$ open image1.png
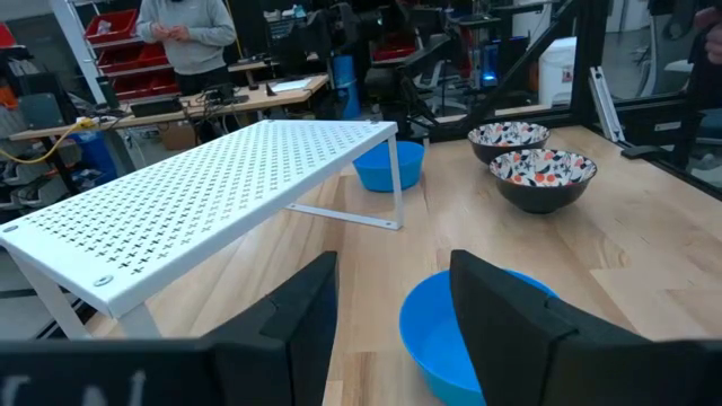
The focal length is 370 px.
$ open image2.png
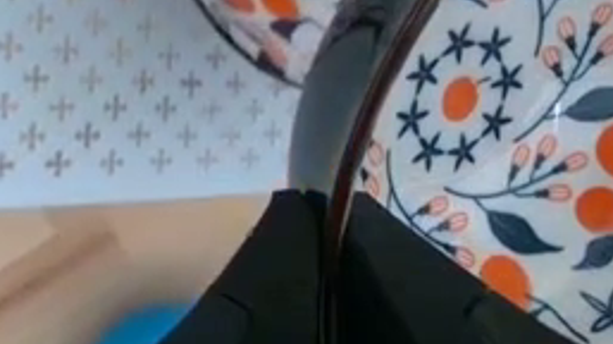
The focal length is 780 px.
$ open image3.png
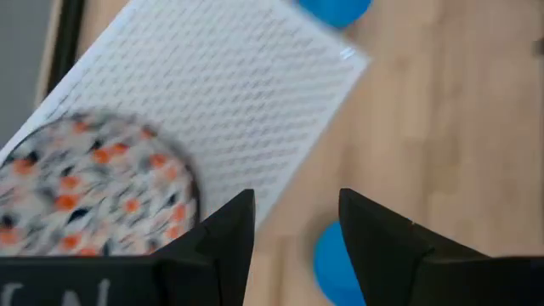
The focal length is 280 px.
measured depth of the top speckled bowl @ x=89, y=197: 19.7cm
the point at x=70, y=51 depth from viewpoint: 36.5cm
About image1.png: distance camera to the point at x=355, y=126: 42.2cm
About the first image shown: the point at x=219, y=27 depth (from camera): 198.6cm
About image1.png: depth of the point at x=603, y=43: 65.3cm
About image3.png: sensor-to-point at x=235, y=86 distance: 25.5cm
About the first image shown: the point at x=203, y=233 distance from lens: 23.9cm
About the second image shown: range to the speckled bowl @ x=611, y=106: 16.8cm
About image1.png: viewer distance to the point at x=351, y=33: 51.8cm
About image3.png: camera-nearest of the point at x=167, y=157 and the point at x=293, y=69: the point at x=167, y=157
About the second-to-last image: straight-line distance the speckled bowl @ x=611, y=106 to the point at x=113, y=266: 27.8cm
